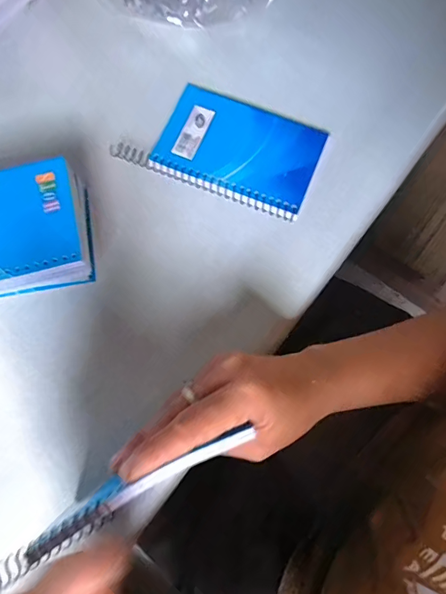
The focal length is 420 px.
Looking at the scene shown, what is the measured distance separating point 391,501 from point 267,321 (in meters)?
0.148

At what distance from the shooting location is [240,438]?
224 mm

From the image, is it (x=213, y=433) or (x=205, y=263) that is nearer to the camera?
(x=213, y=433)

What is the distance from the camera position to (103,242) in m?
0.331

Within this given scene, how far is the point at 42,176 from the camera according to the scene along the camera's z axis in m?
0.294

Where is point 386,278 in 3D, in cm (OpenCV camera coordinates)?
(44.2, -5.0, 113.5)

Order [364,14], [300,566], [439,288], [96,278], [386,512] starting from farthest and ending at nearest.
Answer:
[439,288] > [364,14] > [300,566] > [96,278] > [386,512]

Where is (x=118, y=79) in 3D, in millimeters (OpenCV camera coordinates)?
(-93, -195, 375)

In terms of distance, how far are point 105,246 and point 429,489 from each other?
0.916ft

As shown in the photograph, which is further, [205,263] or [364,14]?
[364,14]

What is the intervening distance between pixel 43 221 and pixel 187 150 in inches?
5.18

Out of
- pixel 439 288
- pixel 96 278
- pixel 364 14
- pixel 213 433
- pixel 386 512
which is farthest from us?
pixel 439 288

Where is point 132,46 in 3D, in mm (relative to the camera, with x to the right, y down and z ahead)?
(-81, -226, 378)

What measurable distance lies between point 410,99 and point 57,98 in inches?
24.93

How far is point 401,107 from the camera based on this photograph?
29.96 inches

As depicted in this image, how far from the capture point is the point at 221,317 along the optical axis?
1.054ft

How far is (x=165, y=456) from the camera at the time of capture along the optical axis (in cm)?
21.7

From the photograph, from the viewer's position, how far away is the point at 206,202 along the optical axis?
0.340 m

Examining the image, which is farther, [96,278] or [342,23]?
[342,23]

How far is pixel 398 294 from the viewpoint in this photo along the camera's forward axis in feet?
3.771

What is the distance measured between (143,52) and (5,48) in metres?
0.125

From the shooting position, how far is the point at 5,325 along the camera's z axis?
0.319 meters

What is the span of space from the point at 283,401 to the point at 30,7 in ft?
1.392
